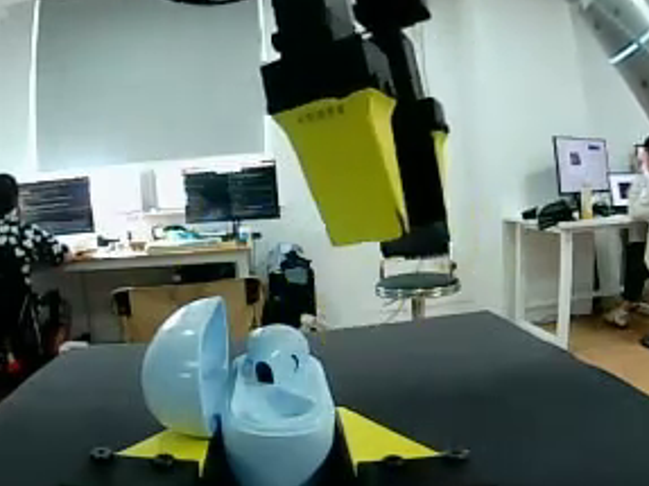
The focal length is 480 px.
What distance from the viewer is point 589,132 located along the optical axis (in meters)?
2.95

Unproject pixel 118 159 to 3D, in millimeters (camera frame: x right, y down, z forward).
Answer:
(-1274, -522, 2741)

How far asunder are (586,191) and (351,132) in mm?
2702

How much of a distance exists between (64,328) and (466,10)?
3131 millimetres

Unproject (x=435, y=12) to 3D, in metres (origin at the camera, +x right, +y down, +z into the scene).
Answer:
(0.789, -1.563, 2.935)

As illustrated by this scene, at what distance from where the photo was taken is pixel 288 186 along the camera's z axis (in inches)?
113.21

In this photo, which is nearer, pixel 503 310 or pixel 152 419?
pixel 152 419

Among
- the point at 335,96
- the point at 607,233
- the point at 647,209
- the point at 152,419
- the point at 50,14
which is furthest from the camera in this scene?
the point at 607,233

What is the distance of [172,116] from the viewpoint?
109.14 inches

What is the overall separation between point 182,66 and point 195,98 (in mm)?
233

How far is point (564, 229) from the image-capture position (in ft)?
7.34

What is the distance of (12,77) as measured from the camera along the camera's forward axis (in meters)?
2.58

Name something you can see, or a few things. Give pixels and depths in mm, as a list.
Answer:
- case (277, 439): 93 mm

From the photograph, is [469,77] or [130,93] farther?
[469,77]

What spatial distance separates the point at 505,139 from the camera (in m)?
2.82

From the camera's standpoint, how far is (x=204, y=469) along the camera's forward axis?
85 millimetres

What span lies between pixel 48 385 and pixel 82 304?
245.7 centimetres

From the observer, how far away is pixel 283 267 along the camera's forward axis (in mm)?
2613
